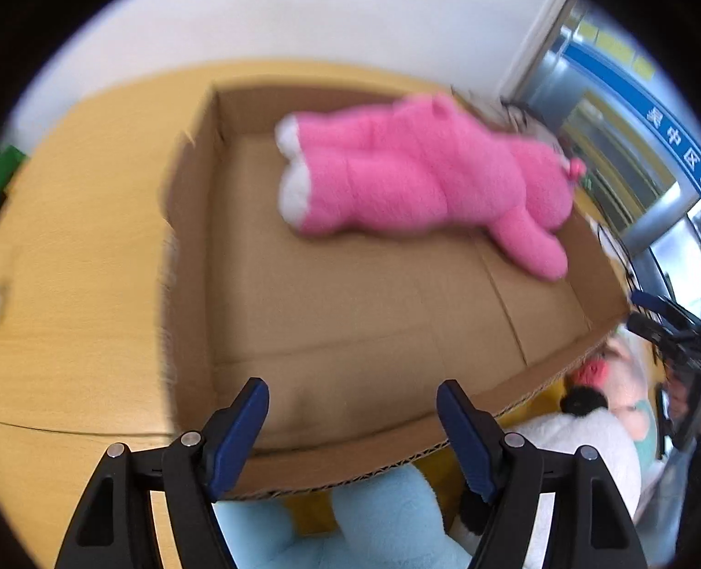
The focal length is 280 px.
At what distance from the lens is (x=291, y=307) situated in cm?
21.4

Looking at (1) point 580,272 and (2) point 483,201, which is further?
(1) point 580,272

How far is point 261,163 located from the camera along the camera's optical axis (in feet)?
0.929

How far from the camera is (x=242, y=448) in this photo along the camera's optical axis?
7.8cm

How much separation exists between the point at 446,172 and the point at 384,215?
0.207 feet

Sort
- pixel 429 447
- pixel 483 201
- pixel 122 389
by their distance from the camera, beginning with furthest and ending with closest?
pixel 483 201 → pixel 122 389 → pixel 429 447

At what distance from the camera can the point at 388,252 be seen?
25.8 cm

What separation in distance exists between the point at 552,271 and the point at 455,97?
627 mm

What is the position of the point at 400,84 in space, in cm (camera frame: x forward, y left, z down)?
(57.2, -12.4, -50.6)

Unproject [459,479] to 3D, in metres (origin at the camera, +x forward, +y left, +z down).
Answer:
(0.174, -0.088, 0.154)

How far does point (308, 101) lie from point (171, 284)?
9.95 inches

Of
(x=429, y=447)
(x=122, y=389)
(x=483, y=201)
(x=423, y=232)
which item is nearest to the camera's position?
(x=429, y=447)

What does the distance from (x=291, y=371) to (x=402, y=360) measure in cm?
8.3

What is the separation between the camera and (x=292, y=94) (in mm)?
256

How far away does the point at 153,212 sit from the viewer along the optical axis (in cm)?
23.3

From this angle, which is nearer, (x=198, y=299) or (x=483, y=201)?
(x=198, y=299)

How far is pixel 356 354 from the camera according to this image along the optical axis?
203 millimetres

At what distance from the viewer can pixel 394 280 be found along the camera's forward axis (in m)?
0.244

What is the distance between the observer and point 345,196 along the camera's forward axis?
215mm

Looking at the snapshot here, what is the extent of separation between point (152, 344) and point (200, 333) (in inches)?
2.26

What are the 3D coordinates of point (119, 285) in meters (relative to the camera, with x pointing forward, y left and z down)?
(0.191, 0.208, -0.004)

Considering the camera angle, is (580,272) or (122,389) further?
(580,272)

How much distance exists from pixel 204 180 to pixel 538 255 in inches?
13.71
